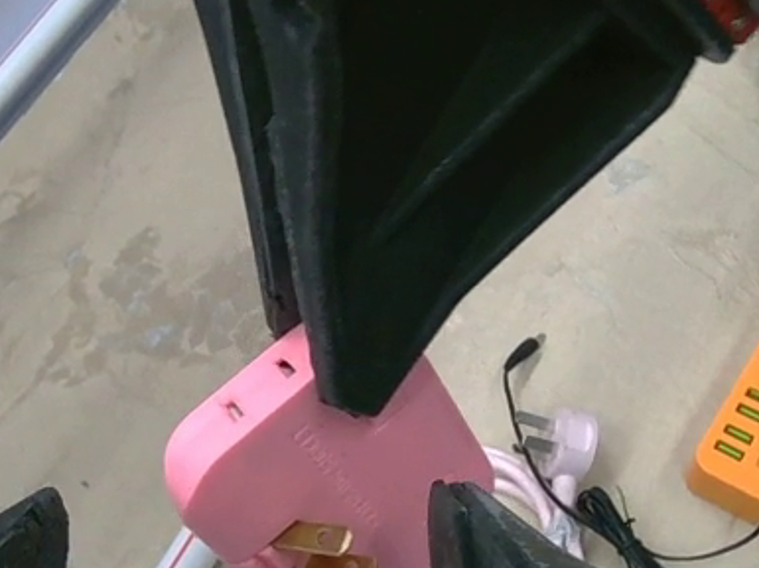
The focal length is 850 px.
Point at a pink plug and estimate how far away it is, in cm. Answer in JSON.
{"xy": [300, 482], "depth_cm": 16.1}
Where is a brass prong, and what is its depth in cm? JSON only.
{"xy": [306, 537], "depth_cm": 16.6}
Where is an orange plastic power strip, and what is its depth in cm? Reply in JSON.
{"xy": [754, 438], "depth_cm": 38.7}
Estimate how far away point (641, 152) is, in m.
0.512
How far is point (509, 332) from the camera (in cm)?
47.9
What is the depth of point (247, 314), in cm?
53.3
